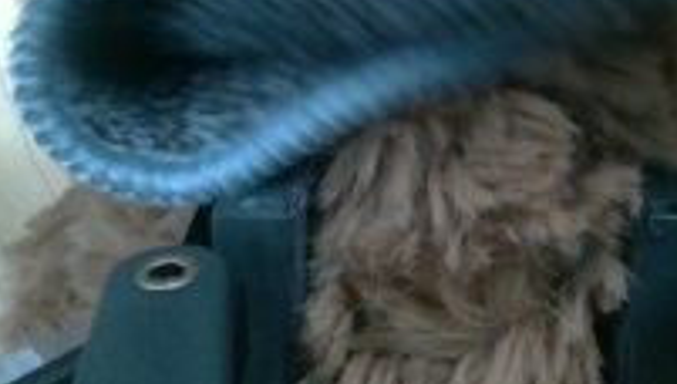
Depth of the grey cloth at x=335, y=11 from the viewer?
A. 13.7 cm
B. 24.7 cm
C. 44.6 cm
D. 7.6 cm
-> D. 7.6 cm
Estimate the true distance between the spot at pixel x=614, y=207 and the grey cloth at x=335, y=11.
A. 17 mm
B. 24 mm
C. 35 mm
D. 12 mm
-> C. 35 mm
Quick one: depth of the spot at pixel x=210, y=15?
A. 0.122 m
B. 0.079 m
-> B. 0.079 m
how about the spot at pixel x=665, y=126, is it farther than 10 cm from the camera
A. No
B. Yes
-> A. No
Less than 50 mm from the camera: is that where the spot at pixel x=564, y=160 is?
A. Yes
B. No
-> B. No
